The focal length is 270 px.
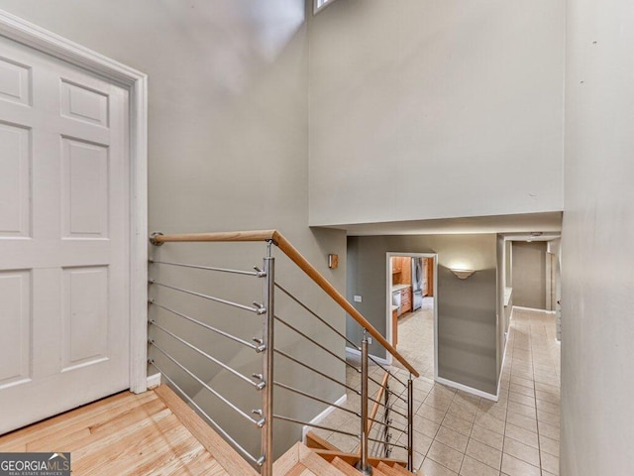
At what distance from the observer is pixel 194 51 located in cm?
181

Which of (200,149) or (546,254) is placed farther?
(546,254)

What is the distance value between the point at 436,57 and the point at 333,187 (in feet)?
4.07

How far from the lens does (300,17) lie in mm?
2625

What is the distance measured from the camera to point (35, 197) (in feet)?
4.04

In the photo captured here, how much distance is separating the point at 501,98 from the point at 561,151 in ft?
1.57

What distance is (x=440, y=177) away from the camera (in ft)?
6.32

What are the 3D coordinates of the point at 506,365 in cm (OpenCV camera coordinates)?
(332, 223, 471)

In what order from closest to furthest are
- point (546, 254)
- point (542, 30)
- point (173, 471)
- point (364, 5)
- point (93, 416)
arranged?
point (173, 471)
point (93, 416)
point (542, 30)
point (364, 5)
point (546, 254)

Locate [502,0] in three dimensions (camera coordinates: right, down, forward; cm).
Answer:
(116, -148, 168)

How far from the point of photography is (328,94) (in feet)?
8.39

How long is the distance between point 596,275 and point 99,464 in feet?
5.94

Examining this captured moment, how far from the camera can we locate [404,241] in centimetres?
466

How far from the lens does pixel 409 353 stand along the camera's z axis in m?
5.21

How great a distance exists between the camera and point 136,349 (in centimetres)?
149

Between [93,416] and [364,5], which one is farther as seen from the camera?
[364,5]

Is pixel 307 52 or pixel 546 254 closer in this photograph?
pixel 307 52

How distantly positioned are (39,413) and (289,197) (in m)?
2.01

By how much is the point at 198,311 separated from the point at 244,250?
56cm

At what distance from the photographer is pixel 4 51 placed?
1168mm

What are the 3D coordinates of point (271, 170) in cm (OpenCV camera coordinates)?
(-39, -59, 235)

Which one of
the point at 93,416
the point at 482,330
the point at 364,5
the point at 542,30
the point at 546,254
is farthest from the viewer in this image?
the point at 546,254

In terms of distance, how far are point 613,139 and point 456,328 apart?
13.3ft
